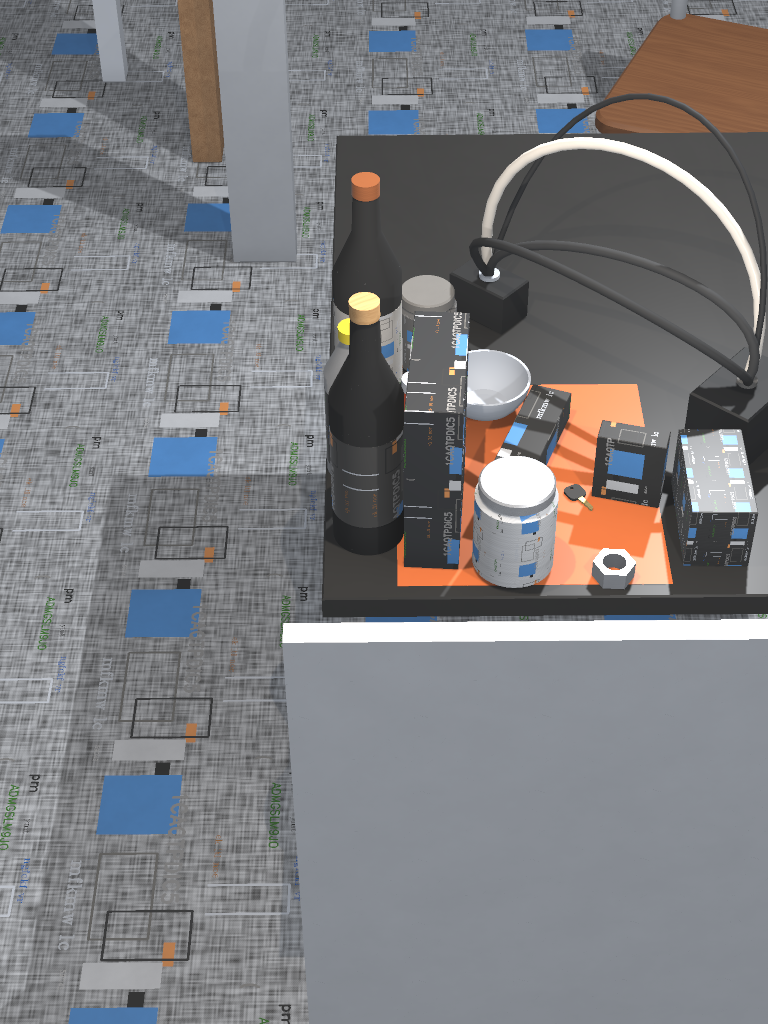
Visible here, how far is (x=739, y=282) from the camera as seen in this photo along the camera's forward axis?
2.157 metres

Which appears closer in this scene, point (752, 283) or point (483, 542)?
point (483, 542)

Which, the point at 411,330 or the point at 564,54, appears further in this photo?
the point at 564,54

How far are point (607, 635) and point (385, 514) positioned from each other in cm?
53.6

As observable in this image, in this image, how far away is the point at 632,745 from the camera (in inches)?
52.95

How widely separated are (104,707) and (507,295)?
2.891 ft

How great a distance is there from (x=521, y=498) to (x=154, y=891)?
866 millimetres

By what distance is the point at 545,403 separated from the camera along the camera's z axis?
6.314ft

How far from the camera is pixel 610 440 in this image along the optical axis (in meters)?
1.806

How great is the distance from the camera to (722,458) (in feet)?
5.888

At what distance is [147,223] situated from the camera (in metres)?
3.388

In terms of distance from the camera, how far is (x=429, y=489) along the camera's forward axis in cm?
171.0

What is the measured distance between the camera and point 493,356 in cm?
198.8

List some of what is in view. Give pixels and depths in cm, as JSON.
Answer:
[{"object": "nut", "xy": [613, 561], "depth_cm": 178.0}, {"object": "bottle", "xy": [366, 439], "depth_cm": 169.2}]

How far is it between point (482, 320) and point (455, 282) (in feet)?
0.186

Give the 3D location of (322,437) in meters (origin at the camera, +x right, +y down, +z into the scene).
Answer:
(-0.105, -0.127, 2.906)

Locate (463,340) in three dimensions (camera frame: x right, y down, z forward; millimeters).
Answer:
(80, -173, 1724)

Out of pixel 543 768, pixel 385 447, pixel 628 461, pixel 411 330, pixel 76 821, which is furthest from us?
pixel 76 821
